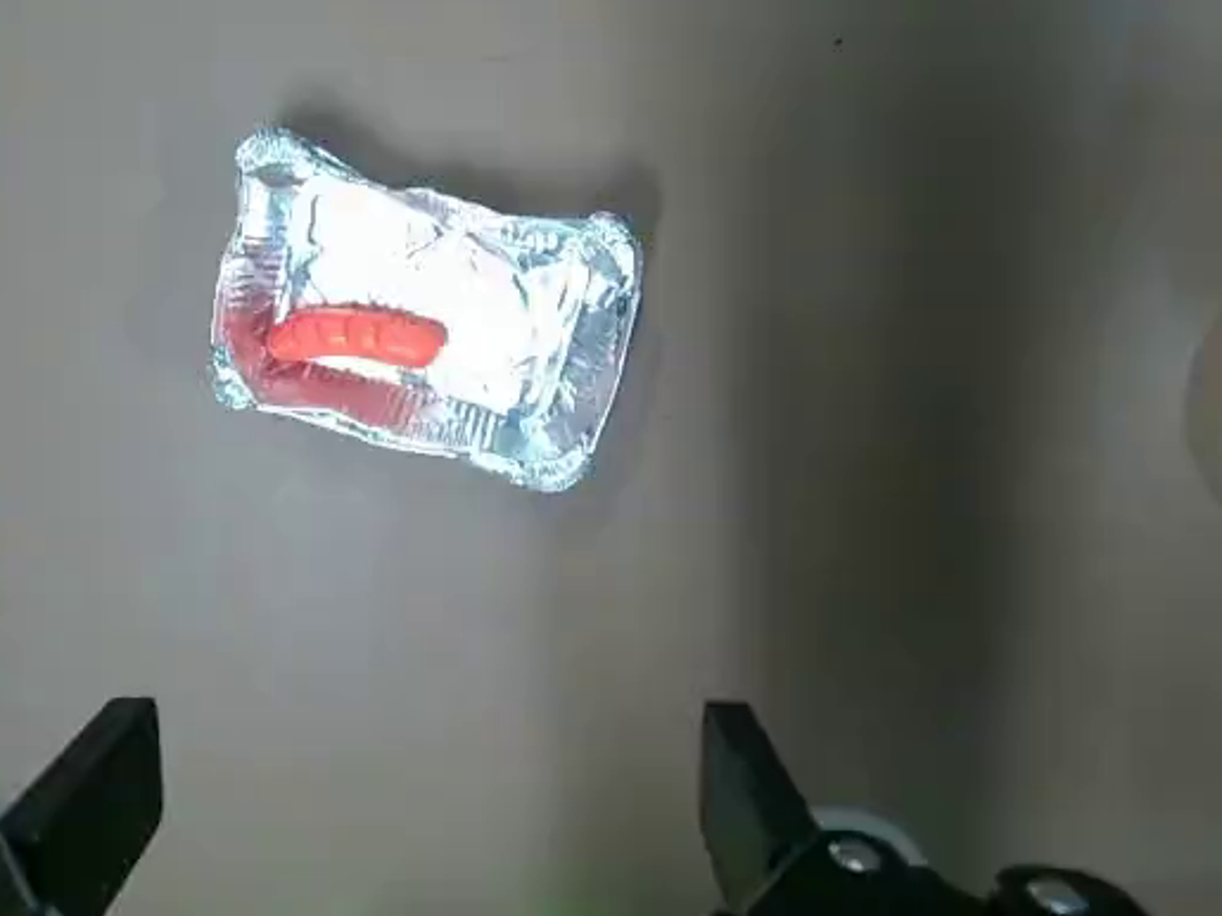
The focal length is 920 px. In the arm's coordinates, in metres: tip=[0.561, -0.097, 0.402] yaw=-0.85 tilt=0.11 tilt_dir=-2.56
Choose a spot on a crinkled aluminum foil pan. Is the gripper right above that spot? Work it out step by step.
Crinkled aluminum foil pan: pixel (506, 392)
Going straight down, the gripper lands at: (493, 344)
Error right in the picture ~ 0.007 m
Error up in the picture ~ -0.028 m
Picture right, in the arm's axes = (cos(yaw), sin(yaw)) = (cos(-0.85), sin(-0.85)) = (0.660, -0.751)
Picture up, in the arm's axes = (-sin(yaw), cos(yaw)) = (0.751, 0.660)
Move = error right * picture right + error up * picture up = 0.007 * (0.660, -0.751) + (-0.028) * (0.751, 0.660) = (-0.016, -0.024) m
Goal = tip + move = (0.561, -0.097) + (-0.016, -0.024) = (0.545, -0.121) m
Distance to move = sqrt((-0.016)**2 + (-0.024)**2) = 0.029 m
Lined up (within 0.02 m)? 0.029 >= 0.02, so no
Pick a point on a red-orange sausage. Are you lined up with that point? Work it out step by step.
Red-orange sausage: pixel (352, 335)
Going straight down, the gripper lands at: (493, 344)
Error right in the picture ~ -0.080 m
Error up in the picture ~ 0.005 m
Picture right, in the arm's axes = (cos(yaw), sin(yaw)) = (cos(-0.85), sin(-0.85)) = (0.660, -0.751)
Picture up, in the arm's axes = (-sin(yaw), cos(yaw)) = (0.751, 0.660)
Move = error right * picture right + error up * picture up = -0.080 * (0.660, -0.751) + 0.005 * (0.751, 0.660) = (-0.049, 0.063) m
Goal = tip + move = (0.561, -0.097) + (-0.049, 0.063) = (0.512, -0.034) m
Distance to move = sqrt((-0.049)**2 + 0.063**2) = 0.080 m
Lined up (within 0.02 m)? 0.080 >= 0.02, so no
